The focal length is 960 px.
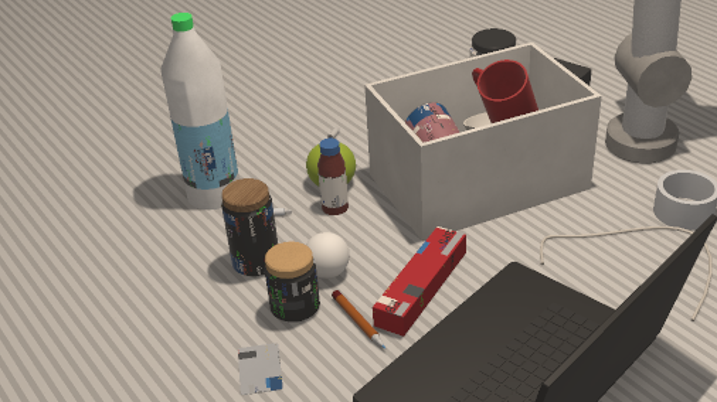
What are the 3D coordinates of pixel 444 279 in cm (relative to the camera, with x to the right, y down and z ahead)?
(12.3, 11.2, 135.9)

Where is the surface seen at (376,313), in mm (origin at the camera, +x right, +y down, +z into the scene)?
(24, 152, 1280)

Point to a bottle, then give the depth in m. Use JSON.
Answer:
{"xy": [332, 179], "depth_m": 1.469}

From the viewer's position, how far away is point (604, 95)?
1.76 m

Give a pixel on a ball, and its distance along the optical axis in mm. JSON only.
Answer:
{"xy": [329, 254], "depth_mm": 1343}

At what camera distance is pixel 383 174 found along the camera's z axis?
1531 millimetres

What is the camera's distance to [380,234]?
146.4cm

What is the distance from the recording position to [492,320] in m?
1.28

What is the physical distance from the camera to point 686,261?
1.10m

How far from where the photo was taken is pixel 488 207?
1.46 metres

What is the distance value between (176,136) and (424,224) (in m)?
0.40

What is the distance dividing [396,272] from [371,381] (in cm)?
23.0

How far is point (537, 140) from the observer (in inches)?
56.16

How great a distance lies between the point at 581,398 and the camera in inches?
41.99

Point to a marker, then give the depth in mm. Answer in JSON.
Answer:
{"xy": [357, 317], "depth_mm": 1295}
